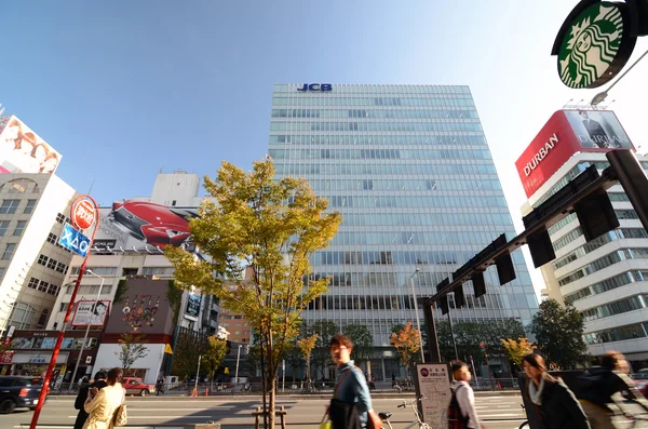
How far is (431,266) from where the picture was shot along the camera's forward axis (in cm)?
5019

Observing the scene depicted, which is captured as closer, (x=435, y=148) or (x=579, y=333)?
(x=579, y=333)

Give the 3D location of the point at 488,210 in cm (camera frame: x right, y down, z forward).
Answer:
(3222, -85, 5538)

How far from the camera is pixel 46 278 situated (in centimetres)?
4991

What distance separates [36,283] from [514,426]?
67226 millimetres

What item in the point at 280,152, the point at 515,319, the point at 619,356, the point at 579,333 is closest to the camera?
the point at 619,356

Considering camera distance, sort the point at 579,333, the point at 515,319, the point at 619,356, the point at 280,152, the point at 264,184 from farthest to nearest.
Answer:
the point at 280,152, the point at 515,319, the point at 579,333, the point at 264,184, the point at 619,356

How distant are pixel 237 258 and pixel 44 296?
6044cm

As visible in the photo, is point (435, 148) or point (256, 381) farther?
point (435, 148)

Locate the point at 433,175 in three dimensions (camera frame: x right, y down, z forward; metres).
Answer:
(22.80, -8.09, 58.88)

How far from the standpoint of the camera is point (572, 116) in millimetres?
48719

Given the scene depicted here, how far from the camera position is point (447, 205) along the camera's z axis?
5556cm

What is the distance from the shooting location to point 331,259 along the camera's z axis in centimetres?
5066

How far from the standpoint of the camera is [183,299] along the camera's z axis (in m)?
45.0

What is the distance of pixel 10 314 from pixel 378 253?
5879 centimetres

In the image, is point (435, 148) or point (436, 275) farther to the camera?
point (435, 148)

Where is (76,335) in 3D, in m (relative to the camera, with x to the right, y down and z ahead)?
(-35.98, 17.56, 41.09)

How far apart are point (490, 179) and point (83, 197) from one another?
2570 inches

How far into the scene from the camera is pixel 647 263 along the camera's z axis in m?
41.1

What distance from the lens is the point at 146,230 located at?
54.4 m

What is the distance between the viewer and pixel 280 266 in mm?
10211

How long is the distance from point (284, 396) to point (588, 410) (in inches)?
1062

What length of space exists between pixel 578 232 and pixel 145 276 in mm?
73683
